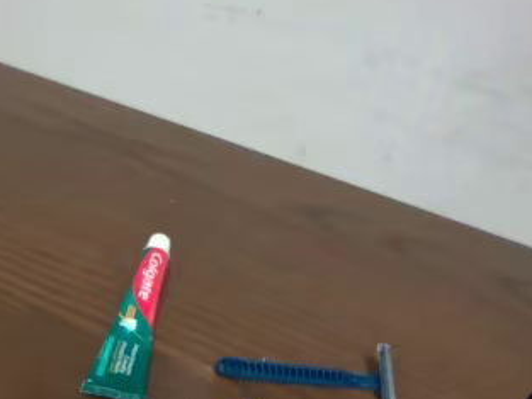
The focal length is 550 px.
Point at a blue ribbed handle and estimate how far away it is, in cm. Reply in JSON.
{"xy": [235, 369], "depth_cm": 33.1}
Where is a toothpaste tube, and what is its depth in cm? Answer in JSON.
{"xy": [114, 381], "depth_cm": 29.6}
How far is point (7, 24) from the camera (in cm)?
63.4
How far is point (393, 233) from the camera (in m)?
0.545
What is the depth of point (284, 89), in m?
0.590
